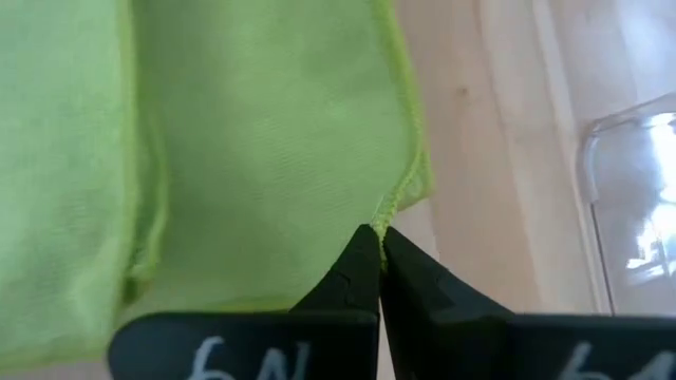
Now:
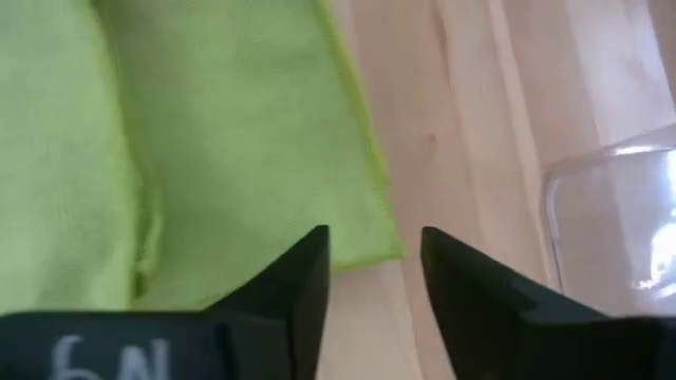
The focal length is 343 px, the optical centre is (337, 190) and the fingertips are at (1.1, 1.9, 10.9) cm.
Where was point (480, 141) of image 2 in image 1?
[514, 96]
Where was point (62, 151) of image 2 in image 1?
[60, 114]
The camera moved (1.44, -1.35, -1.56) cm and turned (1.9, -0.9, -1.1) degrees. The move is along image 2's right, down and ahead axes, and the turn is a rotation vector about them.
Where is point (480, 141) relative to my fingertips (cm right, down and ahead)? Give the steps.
Match in image 1: (514, 96)
Lens distortion: small
With the camera's turn undone = (514, 96) rotated by (-1.9, 0.9, 1.1) degrees = (521, 111)
Shift in x = 521 - 480 = 41 px
Pixels from centre = 521 - 337 = 184 px
Depth = (focal length * move right - pixels from centre * move ahead) / shift = (343 * 1.44 - 184 * (-1.56)) / 41 = (493.92 - (-287.04)) / 41 = 780.96 / 41 = 19.0 cm
Right of the camera = (x - centre x) * depth / focal length = (480 - 337) * 19.0 / 343 = 7.9 cm
Down from the camera = (y - centre y) * depth / focal length = (141 - 190) * 19.0 / 343 = -2.7 cm
From the fingertips = (right, down, depth) - fingertips = (7.9, -2.7, 19.0) - (1.1, 1.9, 10.9) = (6.8, -4.6, 8.1) cm
Between the fingers? no
